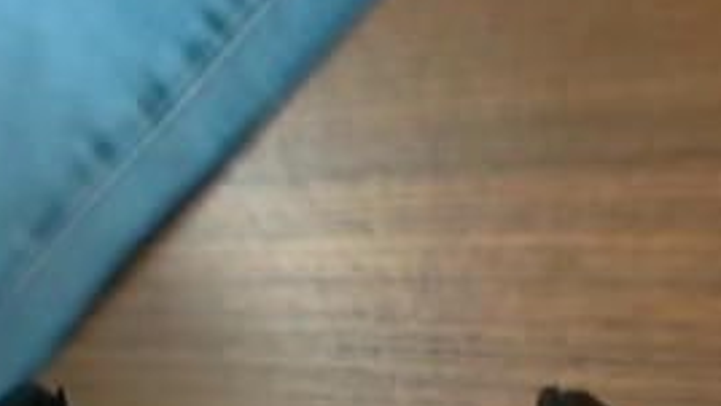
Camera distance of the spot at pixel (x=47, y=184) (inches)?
10.0 in from the camera.
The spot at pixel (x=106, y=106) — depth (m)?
It's about 0.244 m away.
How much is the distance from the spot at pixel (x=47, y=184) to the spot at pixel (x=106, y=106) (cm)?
It comes to 3.2 cm.
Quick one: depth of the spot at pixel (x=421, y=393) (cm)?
Approximately 19.9 cm.
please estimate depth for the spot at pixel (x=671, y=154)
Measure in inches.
Roughly 6.9 in from the viewpoint.
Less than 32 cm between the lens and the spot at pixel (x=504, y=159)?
Yes
